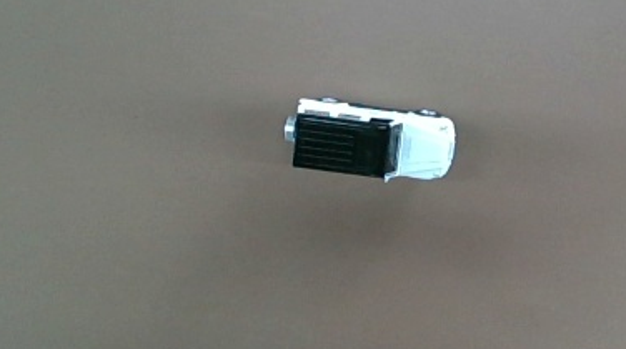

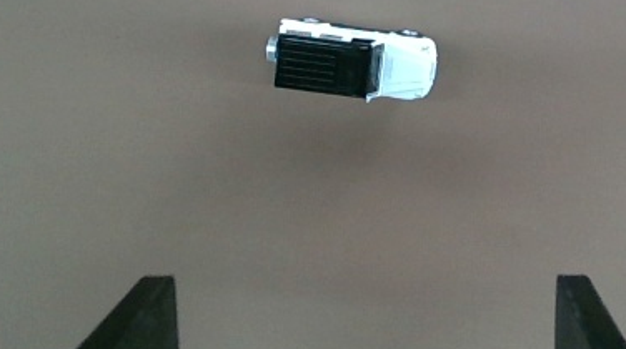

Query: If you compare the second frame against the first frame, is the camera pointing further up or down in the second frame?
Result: down
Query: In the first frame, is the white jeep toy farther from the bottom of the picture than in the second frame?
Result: no
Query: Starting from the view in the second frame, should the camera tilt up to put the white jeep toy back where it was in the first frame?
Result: yes
